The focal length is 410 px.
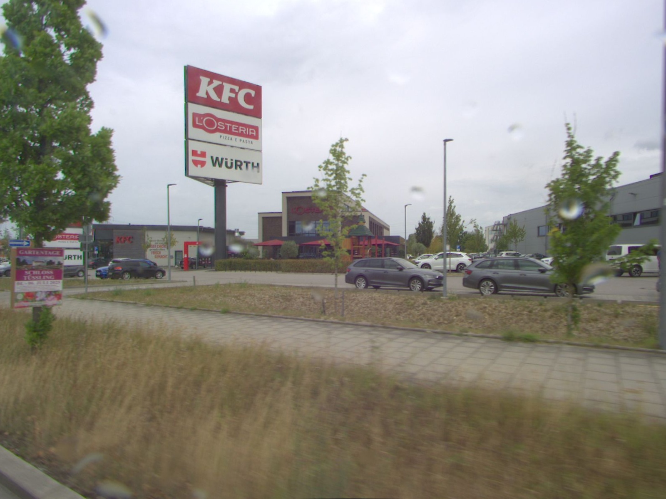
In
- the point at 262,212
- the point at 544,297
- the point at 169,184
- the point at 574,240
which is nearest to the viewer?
the point at 574,240

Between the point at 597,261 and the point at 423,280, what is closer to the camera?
the point at 597,261

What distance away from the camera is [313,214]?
178 ft

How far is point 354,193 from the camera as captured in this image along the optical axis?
1343cm

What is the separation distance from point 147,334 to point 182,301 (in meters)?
6.81

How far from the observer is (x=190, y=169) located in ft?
134

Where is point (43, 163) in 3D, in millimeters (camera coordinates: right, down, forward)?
(-4391, -1255, 6401)

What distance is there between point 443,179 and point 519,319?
5.74 meters

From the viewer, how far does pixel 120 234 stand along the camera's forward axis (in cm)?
6432

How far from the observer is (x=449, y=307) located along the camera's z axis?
14720mm

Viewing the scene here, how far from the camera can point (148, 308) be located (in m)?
11.8

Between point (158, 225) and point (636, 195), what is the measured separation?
59027mm

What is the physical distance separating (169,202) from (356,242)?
682 inches

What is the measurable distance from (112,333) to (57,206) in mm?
2073

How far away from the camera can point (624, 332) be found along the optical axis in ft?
37.5

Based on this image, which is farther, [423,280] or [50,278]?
[423,280]

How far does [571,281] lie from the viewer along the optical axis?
984cm

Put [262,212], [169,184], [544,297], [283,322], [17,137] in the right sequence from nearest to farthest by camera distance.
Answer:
[17,137] → [283,322] → [544,297] → [169,184] → [262,212]

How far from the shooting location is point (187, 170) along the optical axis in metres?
41.0

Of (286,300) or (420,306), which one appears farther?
(286,300)

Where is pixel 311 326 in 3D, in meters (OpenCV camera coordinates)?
(-0.42, 1.50, 8.25)

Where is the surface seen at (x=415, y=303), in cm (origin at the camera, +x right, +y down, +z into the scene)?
(321, 203, 1565)

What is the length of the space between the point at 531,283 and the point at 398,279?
5.36m
